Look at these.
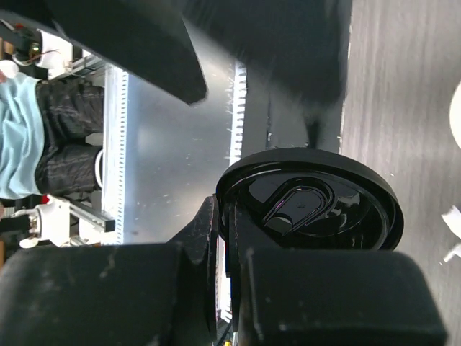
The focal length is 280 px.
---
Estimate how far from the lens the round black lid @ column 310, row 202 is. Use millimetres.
140 millimetres
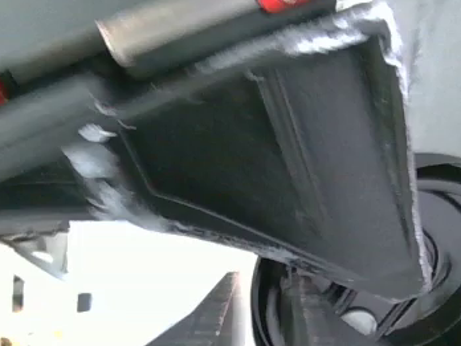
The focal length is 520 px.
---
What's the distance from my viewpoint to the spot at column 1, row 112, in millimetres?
92 millimetres
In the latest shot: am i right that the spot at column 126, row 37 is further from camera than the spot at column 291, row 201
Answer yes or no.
no
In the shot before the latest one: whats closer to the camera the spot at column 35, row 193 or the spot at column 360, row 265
the spot at column 360, row 265
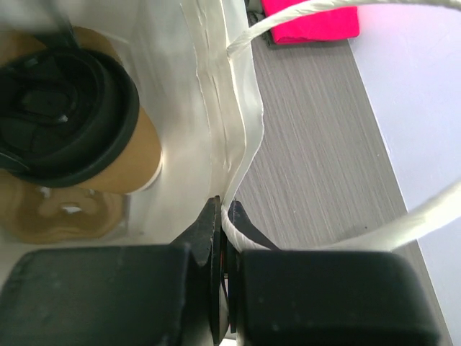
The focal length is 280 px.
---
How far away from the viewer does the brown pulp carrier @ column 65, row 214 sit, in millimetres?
324 millimetres
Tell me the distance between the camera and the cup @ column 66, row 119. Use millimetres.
144 millimetres
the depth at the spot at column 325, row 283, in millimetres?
32 millimetres
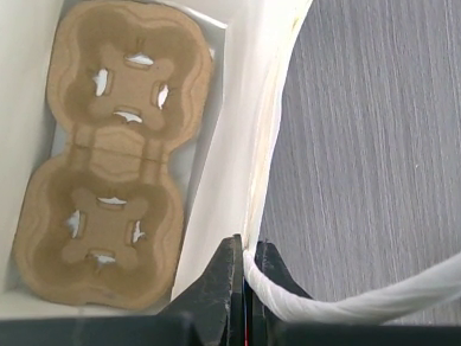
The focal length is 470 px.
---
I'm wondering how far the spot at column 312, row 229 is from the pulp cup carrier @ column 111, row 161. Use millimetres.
187 millimetres
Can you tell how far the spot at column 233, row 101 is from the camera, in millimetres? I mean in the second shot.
99 millimetres
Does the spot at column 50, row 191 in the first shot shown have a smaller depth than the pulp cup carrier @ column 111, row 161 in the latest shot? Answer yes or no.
no
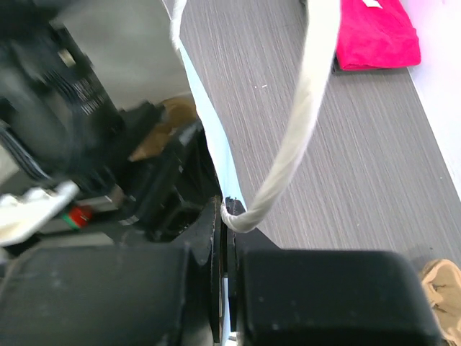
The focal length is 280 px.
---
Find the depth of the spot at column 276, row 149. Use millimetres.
481 millimetres
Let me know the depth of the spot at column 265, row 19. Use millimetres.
547 millimetres
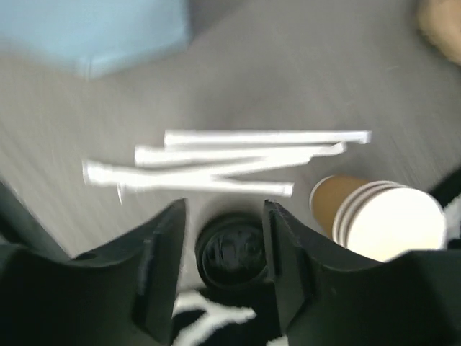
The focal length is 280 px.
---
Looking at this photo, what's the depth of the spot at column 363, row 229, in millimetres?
238 millimetres
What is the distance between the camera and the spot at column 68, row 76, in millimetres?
288 millimetres
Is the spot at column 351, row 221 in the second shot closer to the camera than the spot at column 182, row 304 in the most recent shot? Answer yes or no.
yes
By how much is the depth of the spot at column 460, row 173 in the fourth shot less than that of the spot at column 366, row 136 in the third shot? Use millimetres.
119 millimetres
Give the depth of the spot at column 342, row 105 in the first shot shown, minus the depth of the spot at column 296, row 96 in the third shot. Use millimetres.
-185 millimetres
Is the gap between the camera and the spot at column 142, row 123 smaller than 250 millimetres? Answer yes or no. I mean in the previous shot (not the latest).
yes
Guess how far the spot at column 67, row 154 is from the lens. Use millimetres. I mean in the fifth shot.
127 millimetres
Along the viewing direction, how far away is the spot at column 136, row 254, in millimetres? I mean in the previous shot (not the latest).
37 millimetres
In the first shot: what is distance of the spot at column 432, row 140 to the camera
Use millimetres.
267 millimetres
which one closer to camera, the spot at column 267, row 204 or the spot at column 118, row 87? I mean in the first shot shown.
the spot at column 267, row 204
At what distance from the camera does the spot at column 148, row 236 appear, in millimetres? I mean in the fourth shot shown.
316 millimetres
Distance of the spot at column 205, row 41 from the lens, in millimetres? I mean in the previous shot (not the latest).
495 millimetres
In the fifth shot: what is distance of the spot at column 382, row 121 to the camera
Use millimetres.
566 millimetres
